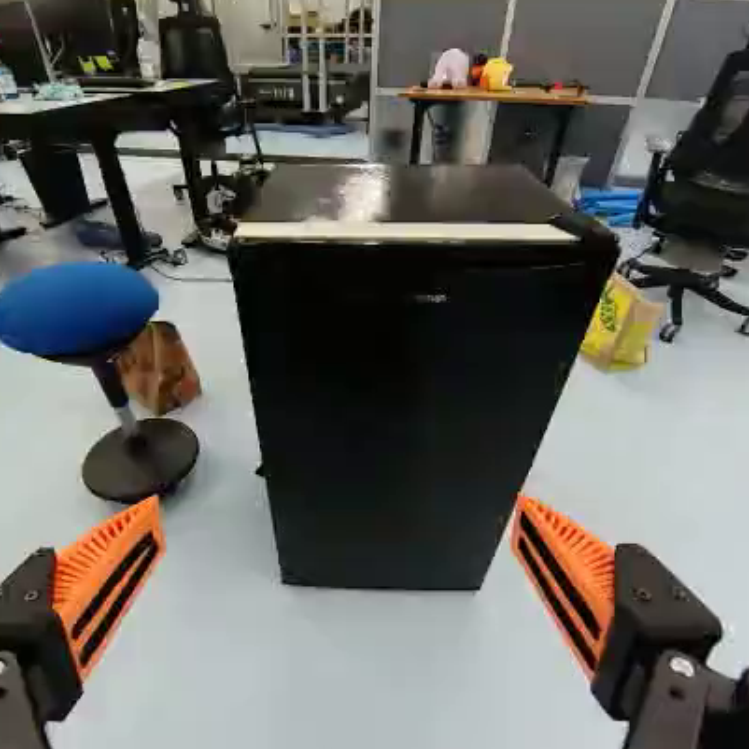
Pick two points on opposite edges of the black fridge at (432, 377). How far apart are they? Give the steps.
Physical size ≈ 44.1 cm
Opposite edges: (249, 377), (566, 377)
Size in the image = 566 - 249 = 317 px
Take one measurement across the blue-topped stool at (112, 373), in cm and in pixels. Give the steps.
Physical size ≈ 56.9 cm
Opposite edges: (48, 267), (178, 483)
Size in the image = sqrt((178 - 48)^2 + (483 - 267)^2) = 252 px
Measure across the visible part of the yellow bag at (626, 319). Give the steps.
Physical size ≈ 27.9 cm
Opposite edges: (607, 368), (638, 290)
Size in the image = sqrt((638 - 607)^2 + (368 - 290)^2) = 84 px
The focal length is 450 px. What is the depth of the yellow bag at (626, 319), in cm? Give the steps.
Depth = focal length * physical size / size in the image = 450 * 27.9 / 84 = 149.5 cm
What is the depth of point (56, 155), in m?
2.868
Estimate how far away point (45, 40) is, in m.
1.798
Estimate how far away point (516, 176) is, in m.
0.752
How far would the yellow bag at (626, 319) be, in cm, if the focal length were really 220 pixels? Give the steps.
Depth = focal length * physical size / size in the image = 220 * 27.9 / 84 = 73.1 cm
